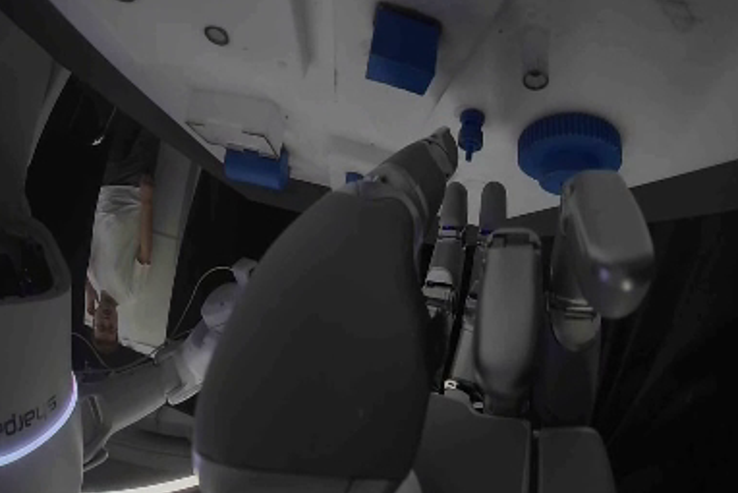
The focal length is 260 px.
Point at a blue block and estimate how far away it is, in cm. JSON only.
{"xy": [402, 53], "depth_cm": 7.5}
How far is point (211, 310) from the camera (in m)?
0.33
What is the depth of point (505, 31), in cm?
8.1
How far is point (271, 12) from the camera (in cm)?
7.9
